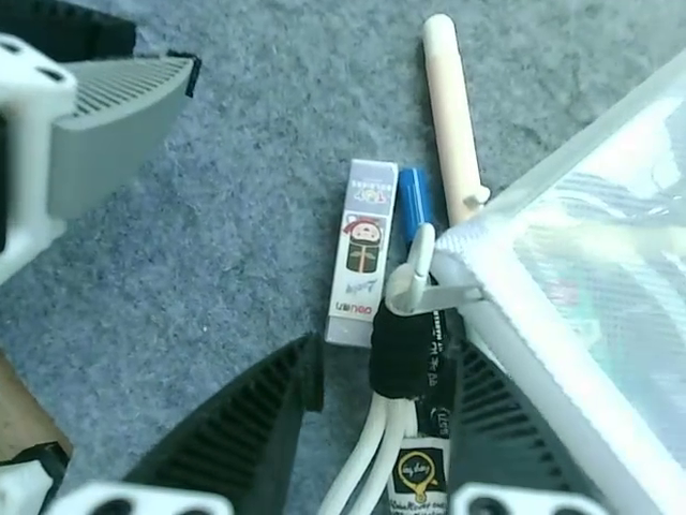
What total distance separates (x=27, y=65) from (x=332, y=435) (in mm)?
133

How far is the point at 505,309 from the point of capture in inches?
4.40

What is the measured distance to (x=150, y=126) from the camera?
11.6cm

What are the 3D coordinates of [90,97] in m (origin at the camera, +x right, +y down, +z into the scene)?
(-0.056, -0.034, 0.103)

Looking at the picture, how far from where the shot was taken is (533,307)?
0.11m

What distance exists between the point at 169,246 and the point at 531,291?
4.83 inches

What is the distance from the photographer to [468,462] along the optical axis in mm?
83

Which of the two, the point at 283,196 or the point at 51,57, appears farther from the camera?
the point at 283,196

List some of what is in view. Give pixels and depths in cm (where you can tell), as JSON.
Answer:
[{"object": "pouch", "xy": [579, 291]}, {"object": "eraser", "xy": [363, 252], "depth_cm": 15.4}]

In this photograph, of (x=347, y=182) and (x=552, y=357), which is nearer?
(x=552, y=357)

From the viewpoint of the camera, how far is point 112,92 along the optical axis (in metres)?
0.11

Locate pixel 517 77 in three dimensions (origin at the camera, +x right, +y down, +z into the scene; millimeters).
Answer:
(58, -64, 173)

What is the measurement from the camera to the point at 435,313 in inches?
5.51

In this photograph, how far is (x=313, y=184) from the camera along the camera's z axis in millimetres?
172

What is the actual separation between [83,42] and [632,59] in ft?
0.58

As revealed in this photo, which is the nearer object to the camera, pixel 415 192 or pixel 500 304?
pixel 500 304

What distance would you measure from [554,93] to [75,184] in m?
0.15

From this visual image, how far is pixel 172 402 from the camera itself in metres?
0.17
